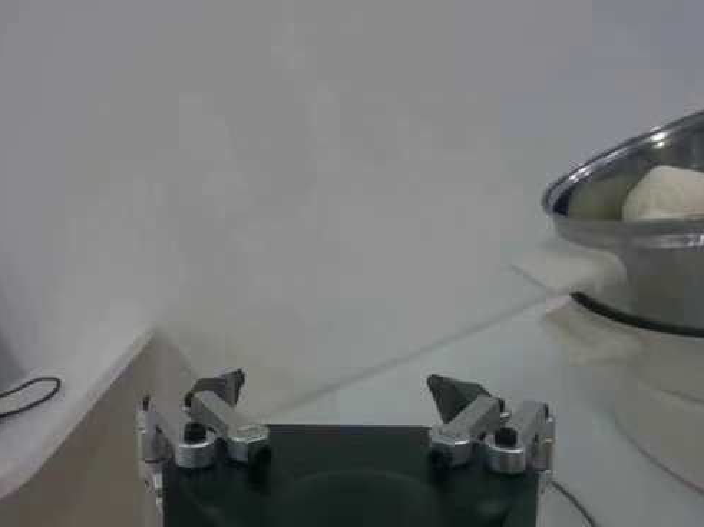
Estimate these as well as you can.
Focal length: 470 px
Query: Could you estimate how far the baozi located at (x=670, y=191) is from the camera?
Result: 40.8cm
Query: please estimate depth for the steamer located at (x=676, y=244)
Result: 27.6cm
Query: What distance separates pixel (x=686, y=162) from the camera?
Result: 43.6cm
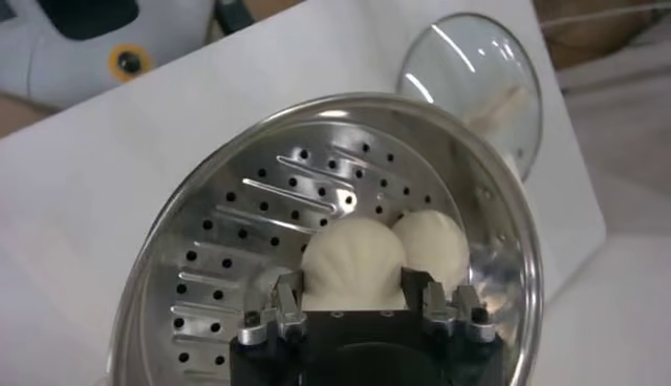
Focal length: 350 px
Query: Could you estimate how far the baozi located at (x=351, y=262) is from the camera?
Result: 23.0cm
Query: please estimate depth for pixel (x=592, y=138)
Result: 105.4cm
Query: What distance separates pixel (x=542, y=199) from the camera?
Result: 59.1cm
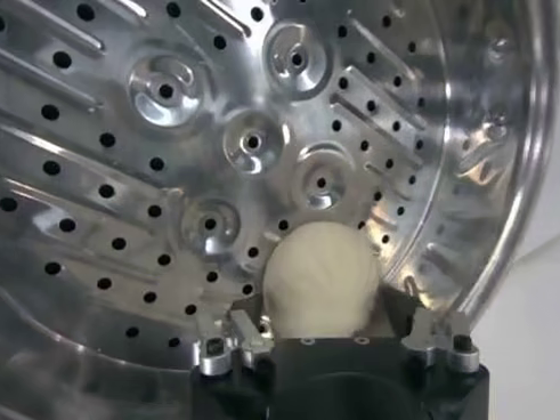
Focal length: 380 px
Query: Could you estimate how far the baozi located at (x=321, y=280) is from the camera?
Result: 22.7cm
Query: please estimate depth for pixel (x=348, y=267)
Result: 22.9cm
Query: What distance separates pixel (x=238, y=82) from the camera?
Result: 19.4cm
